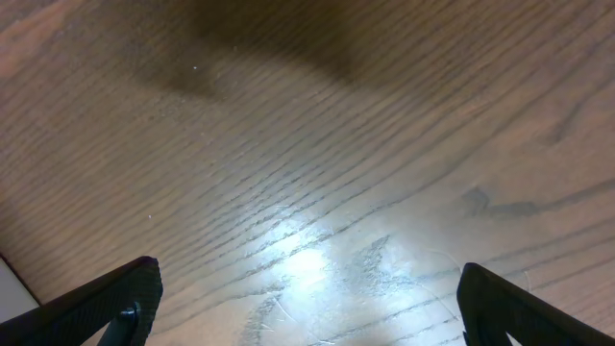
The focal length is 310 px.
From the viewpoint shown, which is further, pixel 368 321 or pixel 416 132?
pixel 368 321

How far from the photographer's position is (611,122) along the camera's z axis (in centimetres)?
16.1

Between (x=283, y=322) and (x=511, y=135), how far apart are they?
0.174m

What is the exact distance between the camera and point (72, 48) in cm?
15.3

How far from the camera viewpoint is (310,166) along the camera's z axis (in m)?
0.170

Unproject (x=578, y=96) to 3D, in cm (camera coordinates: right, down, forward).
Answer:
(14.0, -3.8, 15.8)

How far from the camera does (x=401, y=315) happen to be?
0.199 m

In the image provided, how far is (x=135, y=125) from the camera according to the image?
0.539 feet

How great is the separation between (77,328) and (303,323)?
0.522ft

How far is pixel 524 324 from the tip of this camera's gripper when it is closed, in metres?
0.055

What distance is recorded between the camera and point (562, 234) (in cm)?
18.1

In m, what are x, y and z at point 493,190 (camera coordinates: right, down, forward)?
(0.106, 0.011, 0.173)

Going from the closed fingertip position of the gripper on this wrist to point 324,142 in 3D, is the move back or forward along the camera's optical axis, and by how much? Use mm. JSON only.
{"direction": "forward", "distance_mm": 71}

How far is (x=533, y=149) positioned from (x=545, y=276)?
0.084 metres

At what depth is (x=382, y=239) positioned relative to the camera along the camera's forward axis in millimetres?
183

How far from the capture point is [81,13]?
14.8 cm

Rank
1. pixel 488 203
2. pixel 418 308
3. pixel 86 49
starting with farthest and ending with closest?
pixel 418 308 → pixel 488 203 → pixel 86 49

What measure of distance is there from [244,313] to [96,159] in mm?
127

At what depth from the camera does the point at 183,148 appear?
0.550 feet

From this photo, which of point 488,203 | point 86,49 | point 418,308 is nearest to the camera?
point 86,49

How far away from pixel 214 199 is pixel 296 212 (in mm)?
47

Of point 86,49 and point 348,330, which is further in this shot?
point 348,330

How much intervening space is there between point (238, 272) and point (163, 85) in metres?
0.115

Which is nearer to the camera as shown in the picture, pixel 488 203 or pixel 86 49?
pixel 86 49

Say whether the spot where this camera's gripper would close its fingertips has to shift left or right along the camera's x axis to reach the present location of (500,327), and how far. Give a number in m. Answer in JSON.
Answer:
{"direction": "right", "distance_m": 0.048}

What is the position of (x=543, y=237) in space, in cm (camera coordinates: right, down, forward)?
(14.1, 3.9, 18.2)

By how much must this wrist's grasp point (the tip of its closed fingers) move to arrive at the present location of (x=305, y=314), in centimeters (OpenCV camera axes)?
(0.0, 5.7, 10.4)
